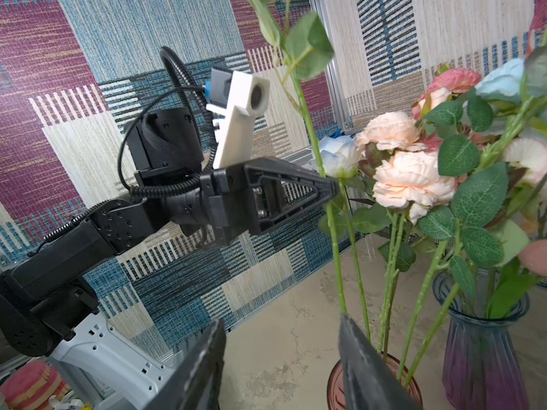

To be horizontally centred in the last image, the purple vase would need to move left.
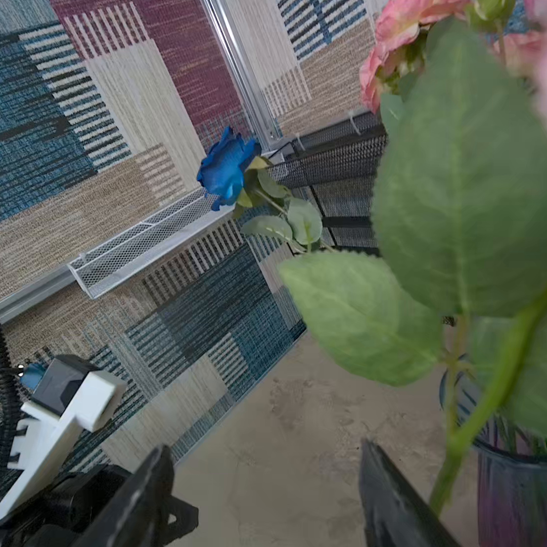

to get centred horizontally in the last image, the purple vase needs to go left.
